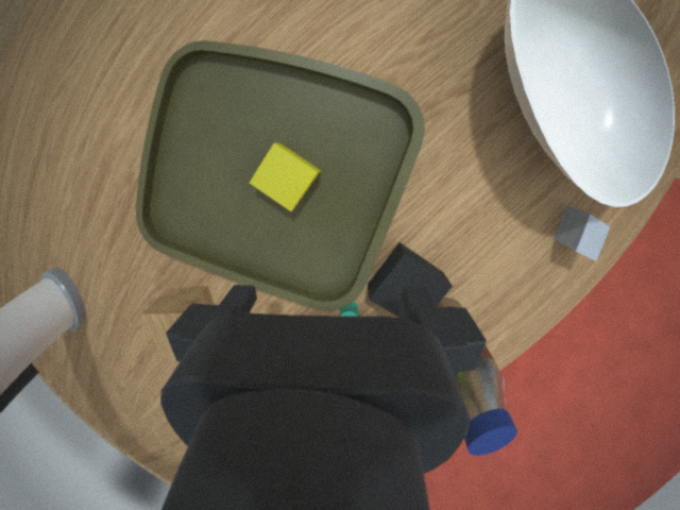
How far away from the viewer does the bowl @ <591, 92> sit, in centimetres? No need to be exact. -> 15 cm
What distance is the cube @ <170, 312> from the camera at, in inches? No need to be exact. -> 8 in
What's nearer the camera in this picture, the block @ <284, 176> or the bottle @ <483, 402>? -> The bottle
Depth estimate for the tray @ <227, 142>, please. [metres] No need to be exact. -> 0.19 m
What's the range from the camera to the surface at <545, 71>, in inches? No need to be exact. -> 6 in
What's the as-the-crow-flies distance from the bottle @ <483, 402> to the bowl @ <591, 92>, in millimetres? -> 265 mm
